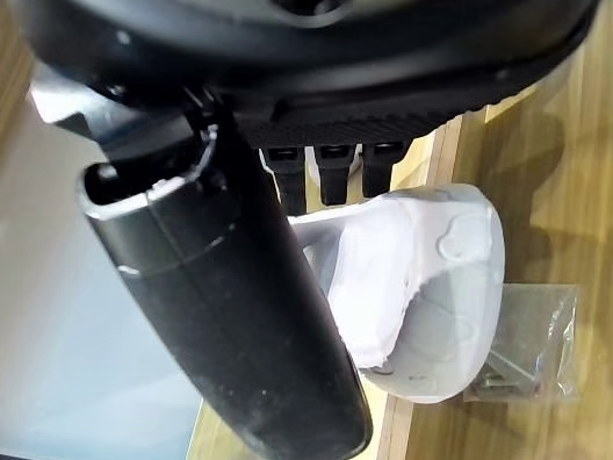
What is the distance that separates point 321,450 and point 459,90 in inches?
3.09

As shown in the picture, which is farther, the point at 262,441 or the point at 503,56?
the point at 262,441

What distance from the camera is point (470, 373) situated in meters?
0.14

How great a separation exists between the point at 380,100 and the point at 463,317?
101 mm

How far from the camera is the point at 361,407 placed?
83mm

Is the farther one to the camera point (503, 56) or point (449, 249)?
point (449, 249)

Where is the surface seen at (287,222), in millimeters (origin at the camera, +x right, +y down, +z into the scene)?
(-3, -1, 63)

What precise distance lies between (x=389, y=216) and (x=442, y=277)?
1.14 inches

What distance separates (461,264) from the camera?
5.07 inches

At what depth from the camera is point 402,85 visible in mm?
52

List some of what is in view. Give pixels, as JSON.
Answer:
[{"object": "small clear plastic bag", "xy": [524, 344]}]

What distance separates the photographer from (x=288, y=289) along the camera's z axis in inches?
2.39

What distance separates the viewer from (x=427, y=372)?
132mm

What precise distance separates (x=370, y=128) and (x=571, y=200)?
341 mm

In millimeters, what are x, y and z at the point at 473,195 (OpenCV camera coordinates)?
(64, -13, 138)

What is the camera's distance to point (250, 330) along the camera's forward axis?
6.0 centimetres

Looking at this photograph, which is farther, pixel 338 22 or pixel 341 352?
pixel 341 352

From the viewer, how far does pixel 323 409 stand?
73mm
